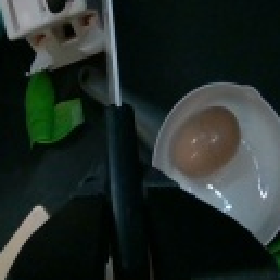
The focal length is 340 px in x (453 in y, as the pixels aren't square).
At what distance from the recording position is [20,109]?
359 mm

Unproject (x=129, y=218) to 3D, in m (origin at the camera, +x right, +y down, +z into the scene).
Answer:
(-0.004, 0.018, 0.105)

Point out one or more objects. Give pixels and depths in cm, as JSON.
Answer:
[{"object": "white bowl", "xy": [224, 150], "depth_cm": 28.8}]

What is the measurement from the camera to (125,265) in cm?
10.0

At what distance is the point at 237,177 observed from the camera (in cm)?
30.6

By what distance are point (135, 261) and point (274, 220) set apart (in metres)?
0.210

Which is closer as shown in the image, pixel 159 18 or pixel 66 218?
pixel 66 218

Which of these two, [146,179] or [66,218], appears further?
[146,179]

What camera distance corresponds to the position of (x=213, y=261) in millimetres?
80

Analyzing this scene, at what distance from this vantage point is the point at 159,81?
0.341m

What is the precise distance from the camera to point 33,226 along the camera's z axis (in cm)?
21.9

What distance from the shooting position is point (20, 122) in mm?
356

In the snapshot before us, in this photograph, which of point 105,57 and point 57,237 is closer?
point 57,237

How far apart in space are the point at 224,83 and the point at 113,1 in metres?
0.140

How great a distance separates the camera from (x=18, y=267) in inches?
3.00

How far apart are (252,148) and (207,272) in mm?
245

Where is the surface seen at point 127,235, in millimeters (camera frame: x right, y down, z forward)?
(-4, 22, 103)

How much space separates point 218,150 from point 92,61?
0.487 ft
